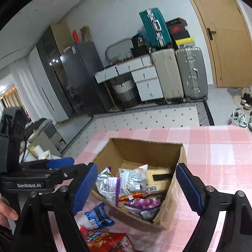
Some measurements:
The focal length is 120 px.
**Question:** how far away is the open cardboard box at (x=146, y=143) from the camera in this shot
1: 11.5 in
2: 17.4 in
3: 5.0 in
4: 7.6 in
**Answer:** 1

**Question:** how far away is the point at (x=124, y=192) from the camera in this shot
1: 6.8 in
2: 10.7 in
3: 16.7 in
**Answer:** 2

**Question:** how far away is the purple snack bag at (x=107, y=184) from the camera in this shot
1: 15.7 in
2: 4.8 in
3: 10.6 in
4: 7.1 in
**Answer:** 3

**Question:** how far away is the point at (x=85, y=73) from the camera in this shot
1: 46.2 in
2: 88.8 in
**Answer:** 2

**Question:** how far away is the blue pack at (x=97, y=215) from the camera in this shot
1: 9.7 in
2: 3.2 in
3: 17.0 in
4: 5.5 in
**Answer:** 1

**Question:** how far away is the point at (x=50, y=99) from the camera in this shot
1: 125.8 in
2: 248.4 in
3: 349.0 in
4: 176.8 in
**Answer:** 1

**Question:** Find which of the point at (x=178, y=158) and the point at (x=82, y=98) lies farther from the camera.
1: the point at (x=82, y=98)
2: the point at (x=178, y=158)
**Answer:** 1

